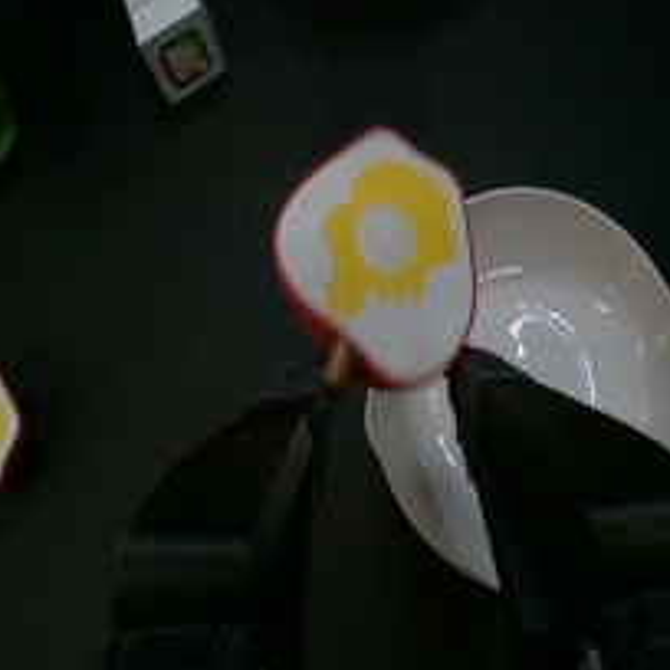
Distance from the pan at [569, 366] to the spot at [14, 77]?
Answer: approx 14.0 in
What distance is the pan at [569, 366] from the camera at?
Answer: 8.0 in from the camera.
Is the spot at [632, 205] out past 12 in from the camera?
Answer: Nope.
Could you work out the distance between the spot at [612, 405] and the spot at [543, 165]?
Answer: Roughly 3.6 in.
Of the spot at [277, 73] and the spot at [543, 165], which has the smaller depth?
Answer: Closer: the spot at [543, 165]
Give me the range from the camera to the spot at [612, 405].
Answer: It's 7.7 in away.
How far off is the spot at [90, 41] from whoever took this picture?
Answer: Its depth is about 13.1 in.
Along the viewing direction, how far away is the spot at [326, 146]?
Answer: The camera is 10.5 in from the spot at [326, 146].
